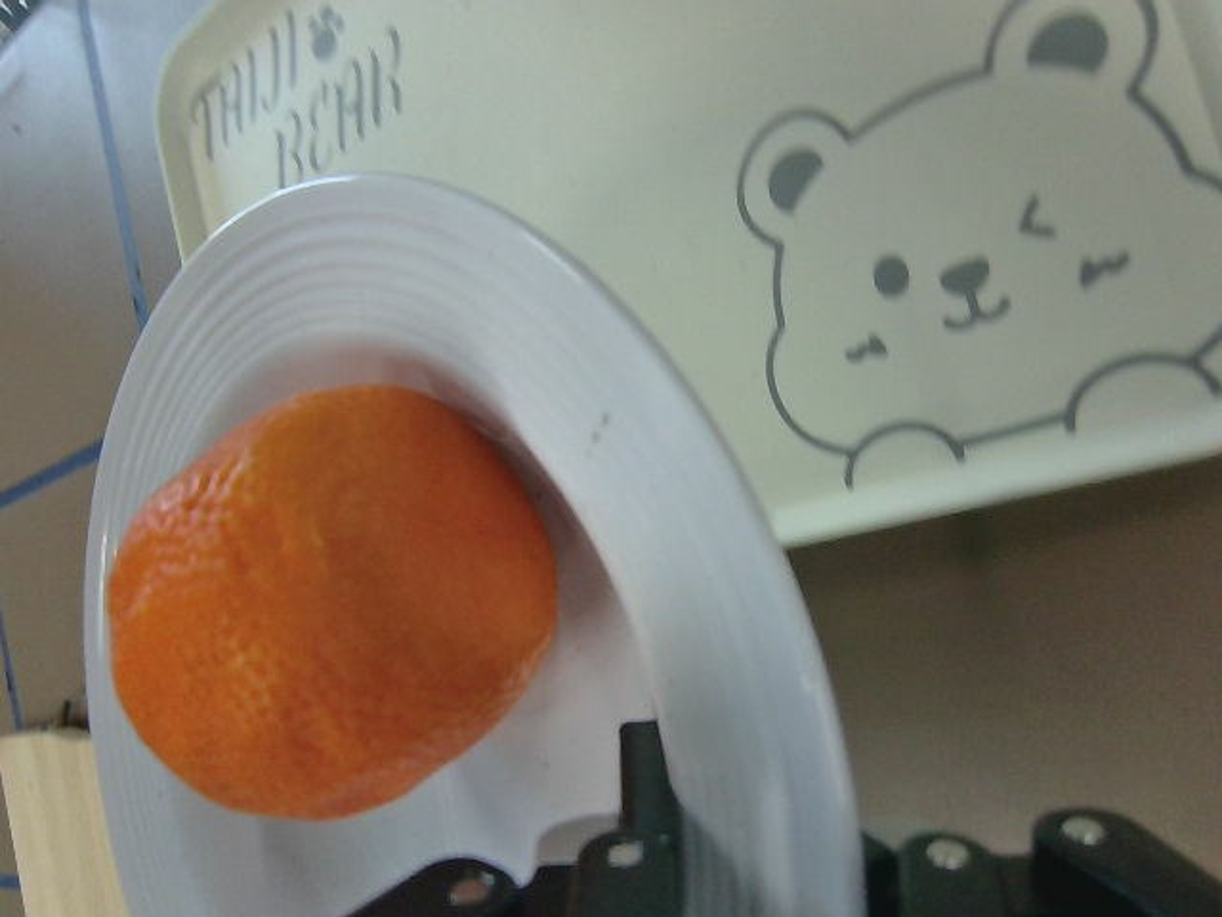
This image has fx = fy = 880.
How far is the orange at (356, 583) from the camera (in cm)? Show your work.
Physical size: about 7.8 cm
Opposite edges: (149, 745), (508, 466)
Size in the image = sqrt((508 - 149)^2 + (745 - 466)^2) = 455 px
Depth = focal length * physical size / size in the image = 880 * 7.8 / 455 = 15.1 cm
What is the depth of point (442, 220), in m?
0.135
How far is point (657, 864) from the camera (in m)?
0.106
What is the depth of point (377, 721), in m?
0.148
